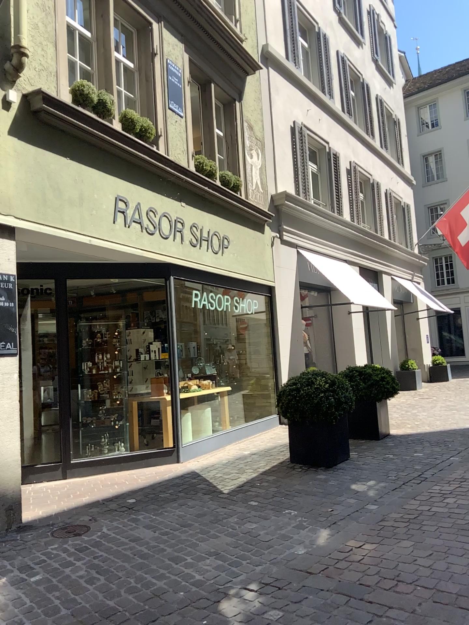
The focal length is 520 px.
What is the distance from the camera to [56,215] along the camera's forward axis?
15.2 ft

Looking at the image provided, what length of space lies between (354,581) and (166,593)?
104 centimetres

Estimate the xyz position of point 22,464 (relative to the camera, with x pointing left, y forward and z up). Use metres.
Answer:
(1.84, 4.50, -1.32)

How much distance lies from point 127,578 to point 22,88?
13.4ft

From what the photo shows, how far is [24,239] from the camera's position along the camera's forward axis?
4.61 metres

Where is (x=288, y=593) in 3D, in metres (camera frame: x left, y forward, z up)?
(-0.28, 2.79, -1.52)

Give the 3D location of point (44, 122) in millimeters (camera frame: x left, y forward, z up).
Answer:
(1712, 4652, 1687)

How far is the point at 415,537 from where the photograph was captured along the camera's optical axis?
3.39 m

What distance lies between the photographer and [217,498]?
14.9 feet

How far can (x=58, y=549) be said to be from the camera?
3.53 m

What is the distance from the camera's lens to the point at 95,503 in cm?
454

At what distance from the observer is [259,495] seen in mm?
4586

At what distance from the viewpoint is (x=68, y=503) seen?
4.50 meters

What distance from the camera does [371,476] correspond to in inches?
196
